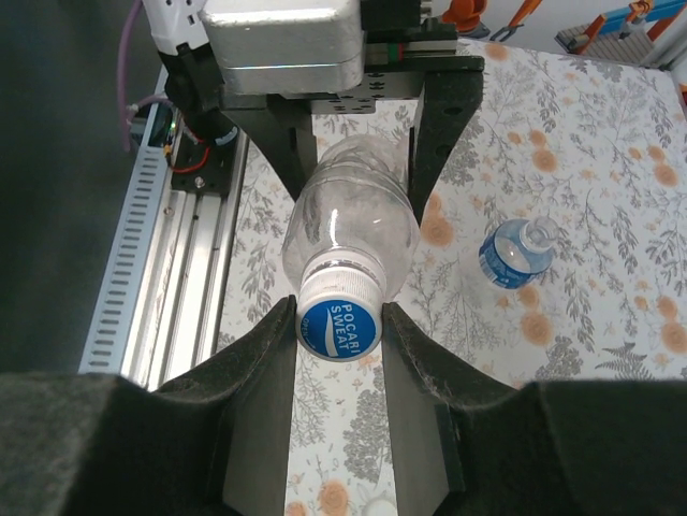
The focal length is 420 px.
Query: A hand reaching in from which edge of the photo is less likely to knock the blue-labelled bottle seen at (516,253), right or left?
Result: Left.
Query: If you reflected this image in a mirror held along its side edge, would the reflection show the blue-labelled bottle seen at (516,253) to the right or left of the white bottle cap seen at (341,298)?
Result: Left.
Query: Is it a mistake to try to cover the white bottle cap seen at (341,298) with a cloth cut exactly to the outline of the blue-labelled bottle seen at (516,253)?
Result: No.
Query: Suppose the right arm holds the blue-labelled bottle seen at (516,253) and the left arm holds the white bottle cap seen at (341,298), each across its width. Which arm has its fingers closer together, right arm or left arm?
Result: Left arm.
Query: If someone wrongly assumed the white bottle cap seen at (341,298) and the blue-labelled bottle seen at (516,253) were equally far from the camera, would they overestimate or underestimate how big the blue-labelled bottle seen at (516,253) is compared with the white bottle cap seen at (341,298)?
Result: Underestimate.
